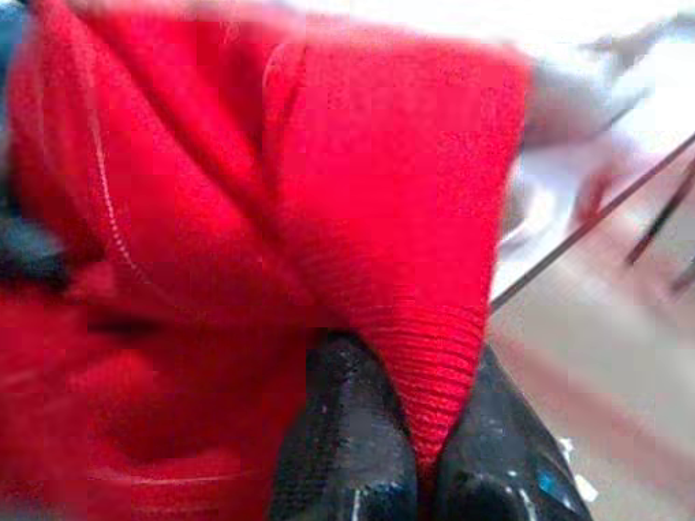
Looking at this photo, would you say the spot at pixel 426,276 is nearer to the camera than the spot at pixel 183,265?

yes

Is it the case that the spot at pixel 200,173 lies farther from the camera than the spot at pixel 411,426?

yes

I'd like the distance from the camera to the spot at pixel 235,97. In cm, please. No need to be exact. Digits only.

10

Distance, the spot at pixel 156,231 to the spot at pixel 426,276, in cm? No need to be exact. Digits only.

5

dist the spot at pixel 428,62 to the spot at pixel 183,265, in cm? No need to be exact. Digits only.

5

